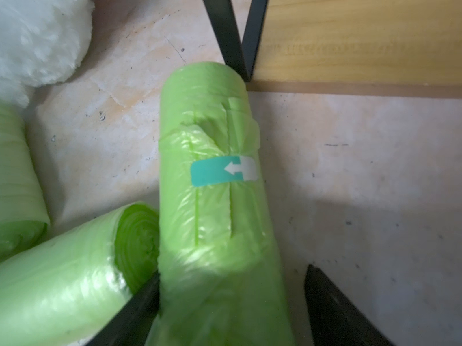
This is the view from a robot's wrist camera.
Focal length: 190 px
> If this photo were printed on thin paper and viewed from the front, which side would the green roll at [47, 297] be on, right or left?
Left.
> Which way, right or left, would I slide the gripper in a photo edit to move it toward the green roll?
Left.
